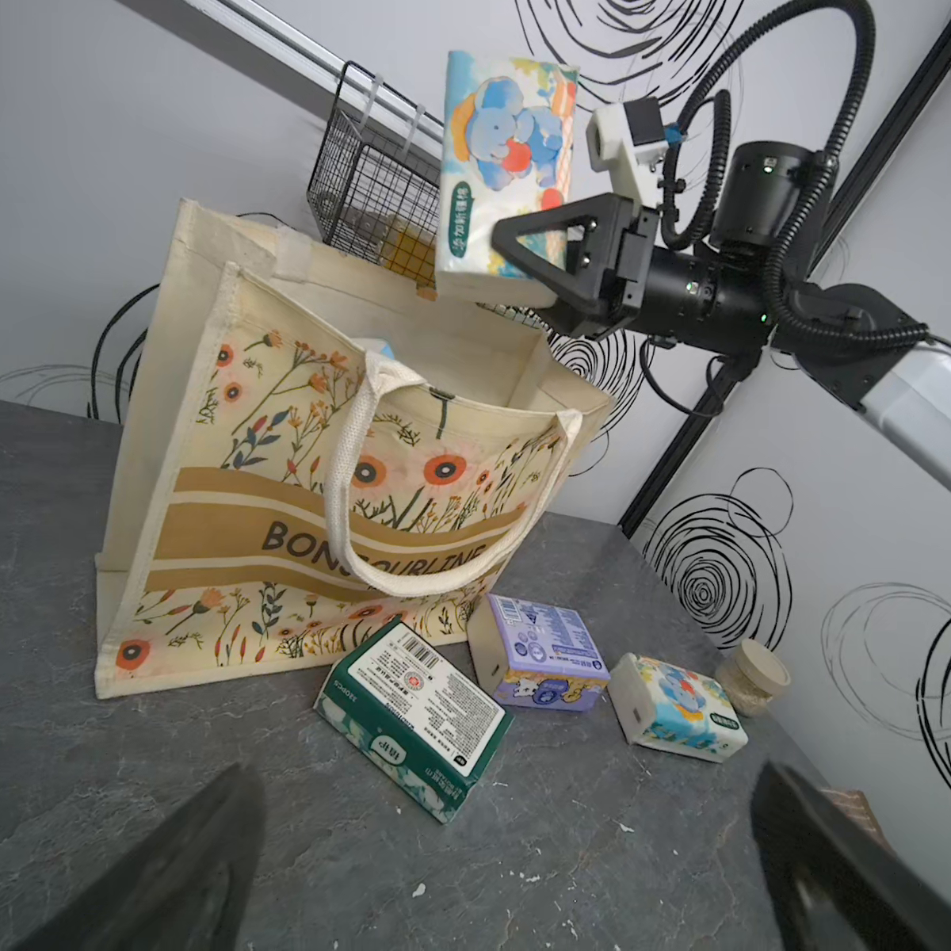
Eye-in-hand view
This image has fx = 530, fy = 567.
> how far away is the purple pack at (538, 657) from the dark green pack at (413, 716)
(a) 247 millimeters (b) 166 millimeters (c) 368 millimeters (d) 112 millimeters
(b) 166 millimeters
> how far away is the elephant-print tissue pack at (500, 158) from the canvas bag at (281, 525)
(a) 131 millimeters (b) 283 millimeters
(b) 283 millimeters
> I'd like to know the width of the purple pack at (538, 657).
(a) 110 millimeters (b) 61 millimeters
(a) 110 millimeters
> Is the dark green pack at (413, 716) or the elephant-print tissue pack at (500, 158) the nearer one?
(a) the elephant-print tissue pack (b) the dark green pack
(a) the elephant-print tissue pack
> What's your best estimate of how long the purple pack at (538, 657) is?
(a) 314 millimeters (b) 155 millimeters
(b) 155 millimeters
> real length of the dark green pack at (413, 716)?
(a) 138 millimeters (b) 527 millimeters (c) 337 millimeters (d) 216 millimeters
(a) 138 millimeters
